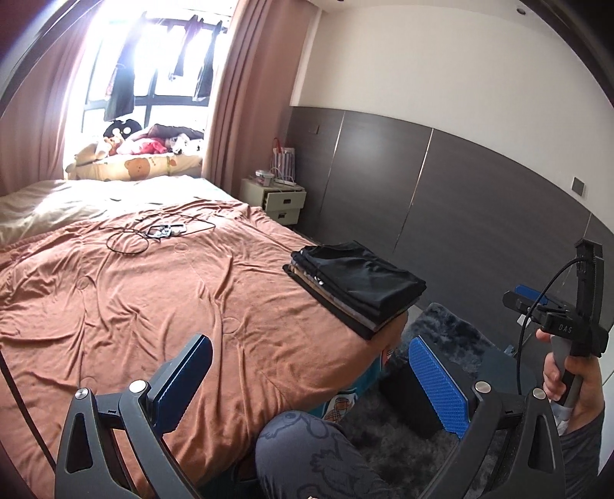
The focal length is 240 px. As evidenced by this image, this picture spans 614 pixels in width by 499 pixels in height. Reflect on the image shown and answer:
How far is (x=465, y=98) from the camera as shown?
2.966 ft

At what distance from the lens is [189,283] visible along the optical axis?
0.611m

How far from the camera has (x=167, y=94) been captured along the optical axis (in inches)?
57.55

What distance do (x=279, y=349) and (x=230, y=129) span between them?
5.418ft

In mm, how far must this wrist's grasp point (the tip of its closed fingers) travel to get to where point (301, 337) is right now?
423

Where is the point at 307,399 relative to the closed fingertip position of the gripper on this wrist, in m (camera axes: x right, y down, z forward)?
(0.000, 0.221, 0.272)

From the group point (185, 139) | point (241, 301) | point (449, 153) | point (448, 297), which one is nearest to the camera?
point (241, 301)

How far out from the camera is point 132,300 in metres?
0.491

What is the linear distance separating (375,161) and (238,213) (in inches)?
39.62

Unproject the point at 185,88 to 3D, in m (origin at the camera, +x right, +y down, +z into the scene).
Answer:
(-1.142, -1.663, 1.525)

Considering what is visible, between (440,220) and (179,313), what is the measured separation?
1414 mm

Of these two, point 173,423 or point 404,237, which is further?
point 404,237

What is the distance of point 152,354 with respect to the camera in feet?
1.254

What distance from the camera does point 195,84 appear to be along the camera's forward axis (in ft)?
4.767

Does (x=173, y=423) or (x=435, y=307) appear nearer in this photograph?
(x=173, y=423)

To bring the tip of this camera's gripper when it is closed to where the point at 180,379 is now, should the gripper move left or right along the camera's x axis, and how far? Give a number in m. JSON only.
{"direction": "left", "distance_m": 0.053}

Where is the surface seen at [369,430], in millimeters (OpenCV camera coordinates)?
(226, 602, 689)

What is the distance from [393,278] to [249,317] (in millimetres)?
420

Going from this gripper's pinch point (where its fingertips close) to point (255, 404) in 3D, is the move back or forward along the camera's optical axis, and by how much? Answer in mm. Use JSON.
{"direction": "forward", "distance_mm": 228}

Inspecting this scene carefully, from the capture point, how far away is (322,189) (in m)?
1.818

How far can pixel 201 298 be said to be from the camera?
0.568 m

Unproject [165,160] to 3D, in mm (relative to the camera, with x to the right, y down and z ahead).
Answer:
(-1059, -783, 1401)

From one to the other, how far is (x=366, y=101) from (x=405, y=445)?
1.980 meters

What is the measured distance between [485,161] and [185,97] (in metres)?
2.492

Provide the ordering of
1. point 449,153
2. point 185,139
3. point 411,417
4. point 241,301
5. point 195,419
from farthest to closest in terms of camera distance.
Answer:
point 185,139, point 449,153, point 411,417, point 241,301, point 195,419

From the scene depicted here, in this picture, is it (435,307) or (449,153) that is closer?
(449,153)

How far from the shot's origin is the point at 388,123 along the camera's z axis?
1.308 m
